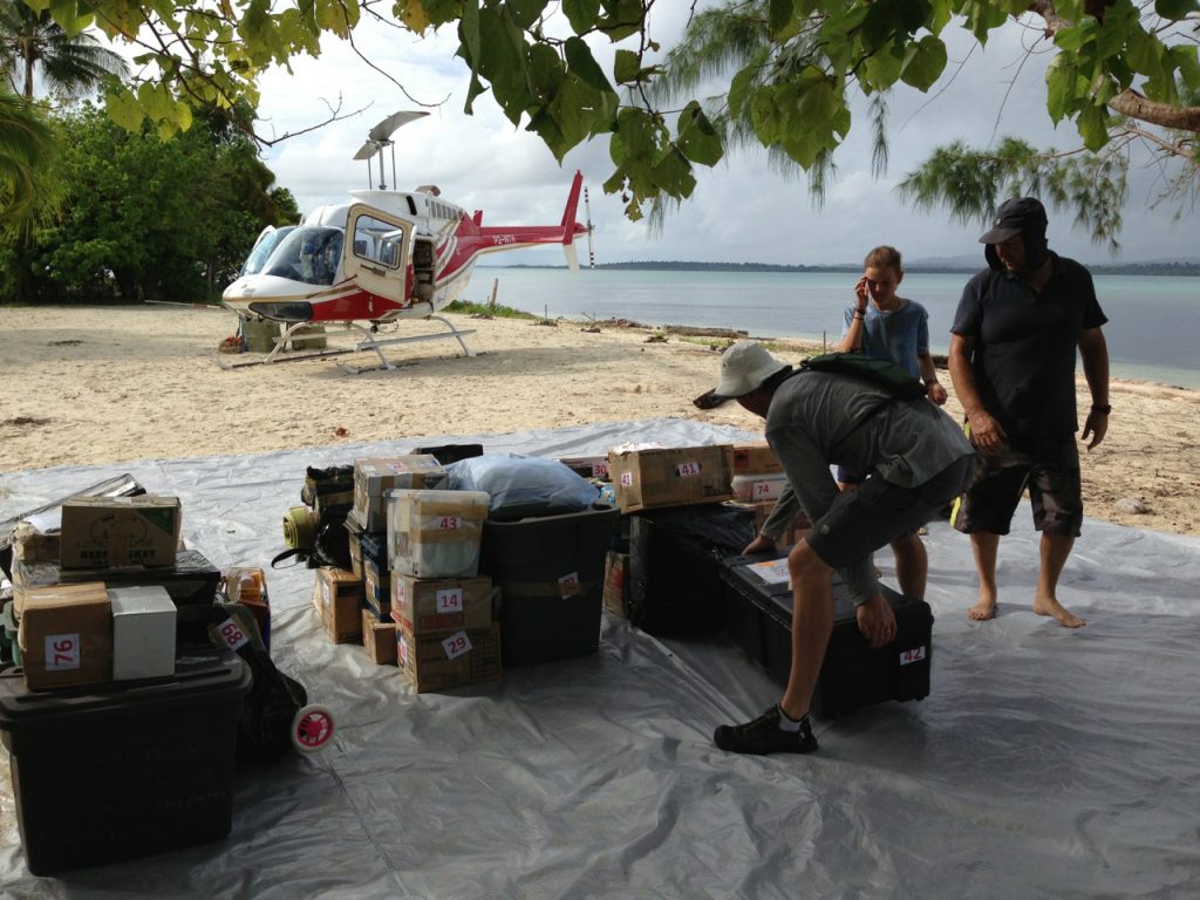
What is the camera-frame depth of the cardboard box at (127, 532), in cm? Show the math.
Edge pixels: (60, 535), (181, 530)
Actual size parallel to the image plane ≈ 34.9 cm
Apparent size = √((181 - 60)² + (535 - 530)²) = 121 px
Focal length ≈ 930 px
Depth = focal length · actual size / apparent size = 930 · 34.9 / 121 = 268.2 cm
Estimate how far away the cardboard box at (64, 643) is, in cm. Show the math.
Edge pixels: (63, 585), (63, 689)
Actual size parallel to the image plane ≈ 24.7 cm
Apparent size = 689 - 585 = 104 px
Depth = focal length · actual size / apparent size = 930 · 24.7 / 104 = 220.9 cm
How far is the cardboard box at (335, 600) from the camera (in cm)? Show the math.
Edge pixels: (338, 568), (338, 643)
Actual size parallel to the image plane ≈ 30.0 cm
Apparent size = 643 - 568 = 75 px
Depth = focal length · actual size / apparent size = 930 · 30.0 / 75 = 372.0 cm
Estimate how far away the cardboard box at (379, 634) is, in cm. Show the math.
Edge pixels: (363, 609), (396, 666)
Actual size parallel to the image plane ≈ 24.7 cm
Apparent size = √((396 - 363)² + (666 - 609)²) = 66 px
Depth = focal length · actual size / apparent size = 930 · 24.7 / 66 = 348.0 cm
